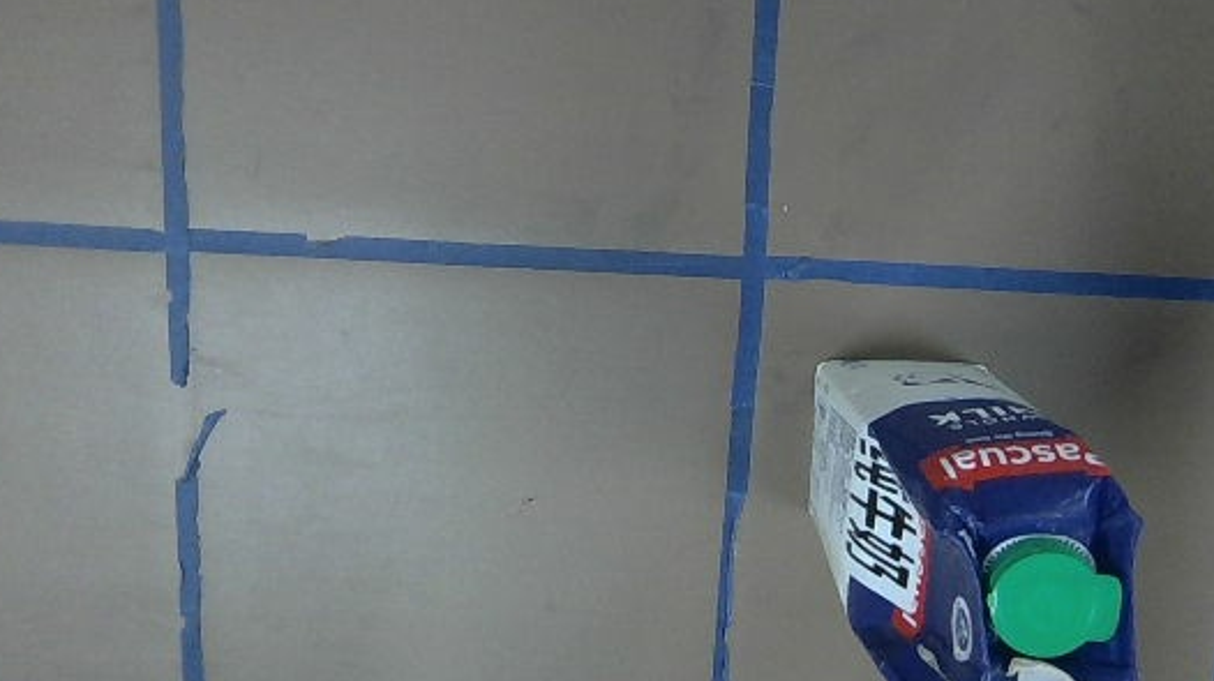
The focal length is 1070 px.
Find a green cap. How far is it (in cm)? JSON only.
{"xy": [1055, 605], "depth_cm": 29.2}
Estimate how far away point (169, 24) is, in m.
0.437
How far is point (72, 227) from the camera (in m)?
0.453
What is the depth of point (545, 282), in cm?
46.3
